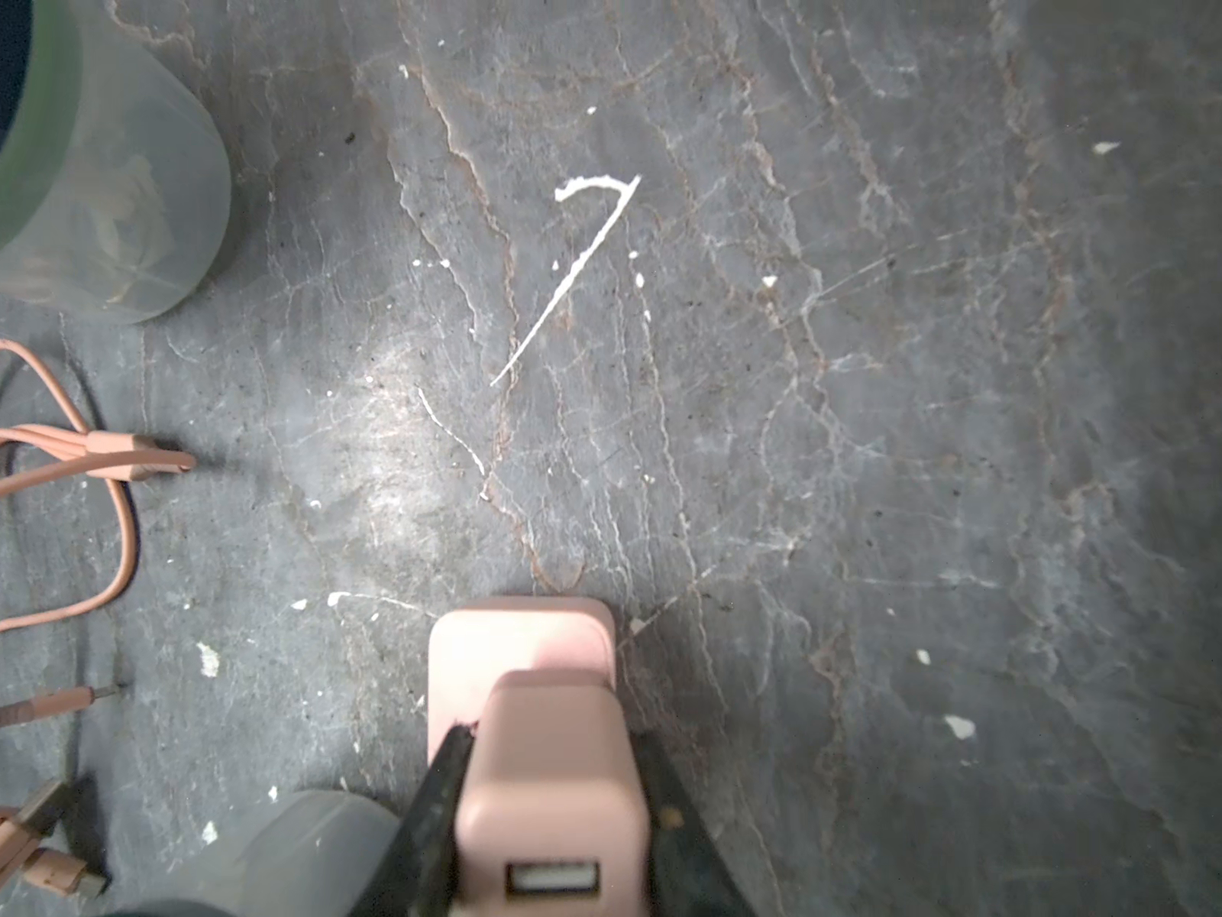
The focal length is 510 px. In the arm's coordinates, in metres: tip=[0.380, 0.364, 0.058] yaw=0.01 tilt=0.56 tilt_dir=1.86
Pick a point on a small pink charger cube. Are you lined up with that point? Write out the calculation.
Small pink charger cube: at (547, 779)
Going straight down, the gripper lands at: (564, 752)
Gap right in the picture ≈ 0.002 m
Gap up in the picture ≈ 0.010 m, ignoring height (the point only appears below the landing spot because of the viewpoint)
Picture right, in the arm's axes = (cos(yaw), sin(yaw)) = (cos(0.01), sin(0.01)) = (1.000, 0.010)
Picture up, in the arm's axes = (-sin(yaw), cos(yaw)) = (-0.010, 1.000)
Move = gap right × picture right + gap up × picture up = 0.002 × (1.000, 0.010) + 0.010 × (-0.010, 1.000) = (0.002, 0.010) m
Goal = tip + move = (0.380, 0.364) + (0.002, 0.010) = (0.382, 0.374) m
Distance to move = √(0.002² + 0.010²) = 0.010 m
Lined up (within 0.02 m)? 0.010 < 0.02, so yes
